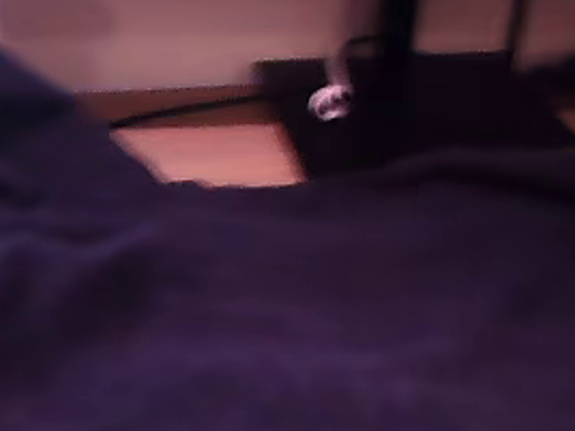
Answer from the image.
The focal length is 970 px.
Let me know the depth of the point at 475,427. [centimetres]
36.9

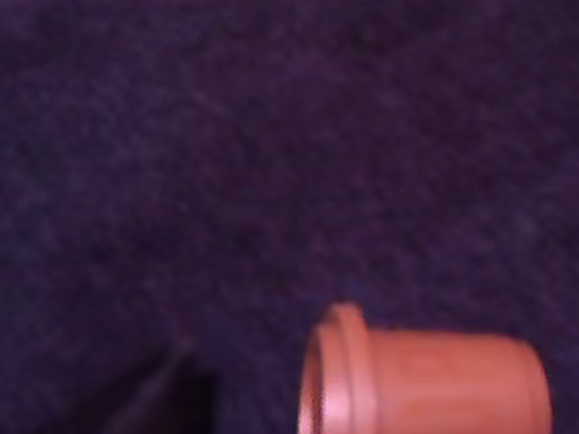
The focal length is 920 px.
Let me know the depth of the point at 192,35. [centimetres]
20.2

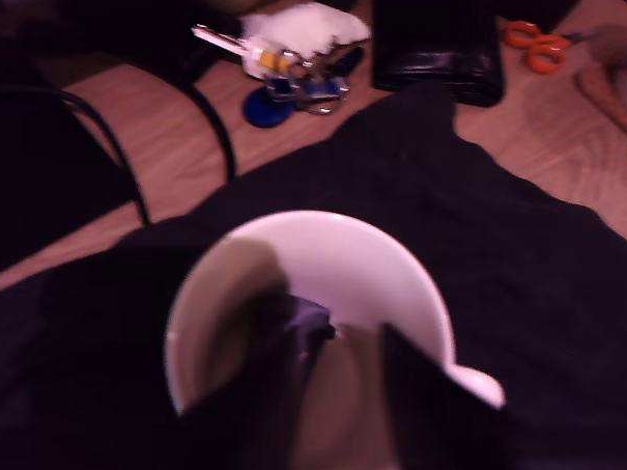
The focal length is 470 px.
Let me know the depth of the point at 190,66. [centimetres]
27.7

